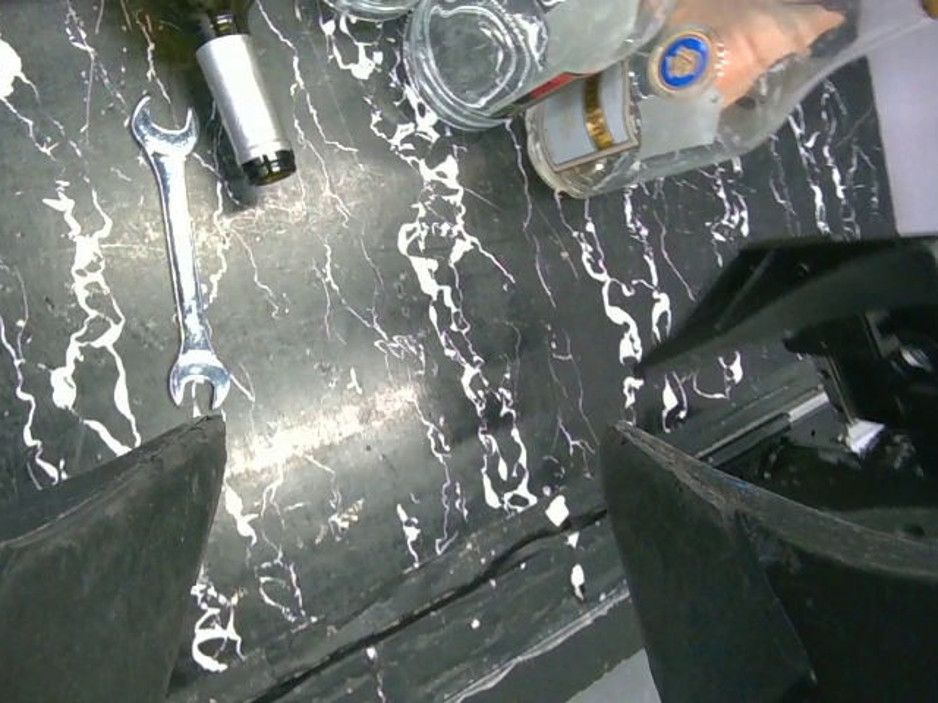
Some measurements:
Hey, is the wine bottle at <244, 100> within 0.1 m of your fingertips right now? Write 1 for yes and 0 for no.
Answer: 0
